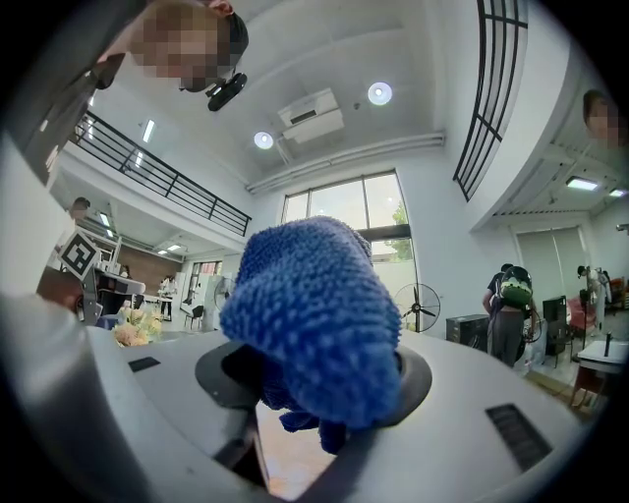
Tell me how far into the scene the surface at x=220, y=164 sits, measured from the camera.

3.91 meters

Need depth of the surface at x=423, y=297 from the camera.

2.14 meters

How far off is the surface at x=400, y=135 from whoever took this picture?

3.13 meters

Tell me the distance from the viewpoint to the surface at x=235, y=187.

4.51 meters

Which is the far one, the surface at x=424, y=262 or the surface at x=252, y=167?

the surface at x=252, y=167

The surface at x=400, y=135 from the surface at x=252, y=167, distance?

5.03 meters

